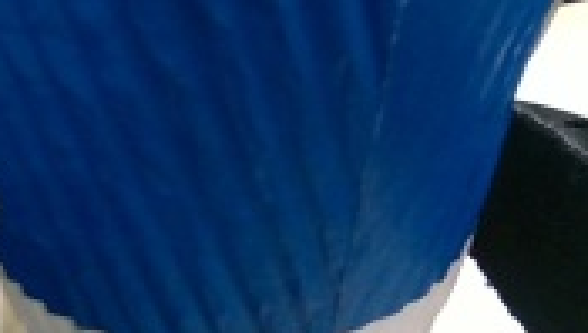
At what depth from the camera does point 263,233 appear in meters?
0.068

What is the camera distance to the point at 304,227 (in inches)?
2.69

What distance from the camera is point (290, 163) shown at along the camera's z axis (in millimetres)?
63

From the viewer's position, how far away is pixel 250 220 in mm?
67

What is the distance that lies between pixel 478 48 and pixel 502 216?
0.047m

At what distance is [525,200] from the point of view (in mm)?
102

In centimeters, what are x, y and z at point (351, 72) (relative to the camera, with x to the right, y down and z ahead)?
(0.4, -0.7, 6.0)

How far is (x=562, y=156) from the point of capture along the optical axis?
0.314 feet

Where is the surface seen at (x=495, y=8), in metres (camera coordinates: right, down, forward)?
(0.016, -0.013, 0.063)

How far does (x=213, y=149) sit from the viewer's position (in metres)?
0.062

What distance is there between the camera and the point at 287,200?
66mm
